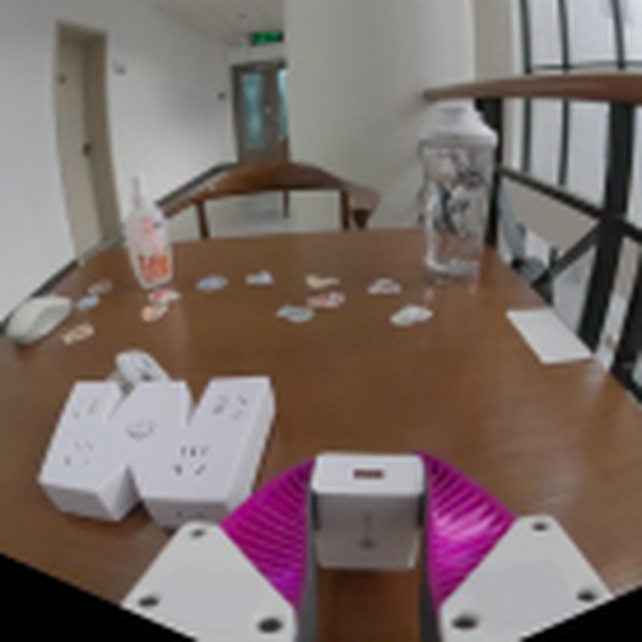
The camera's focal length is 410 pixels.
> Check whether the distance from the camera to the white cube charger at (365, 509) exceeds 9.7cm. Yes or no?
yes
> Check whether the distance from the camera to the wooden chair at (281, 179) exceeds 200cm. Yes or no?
no
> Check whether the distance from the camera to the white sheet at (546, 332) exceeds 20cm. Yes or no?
yes
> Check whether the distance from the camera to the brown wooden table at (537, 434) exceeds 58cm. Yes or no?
no
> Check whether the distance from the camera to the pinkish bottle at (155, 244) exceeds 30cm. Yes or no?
yes
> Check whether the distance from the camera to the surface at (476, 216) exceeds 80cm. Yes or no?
no
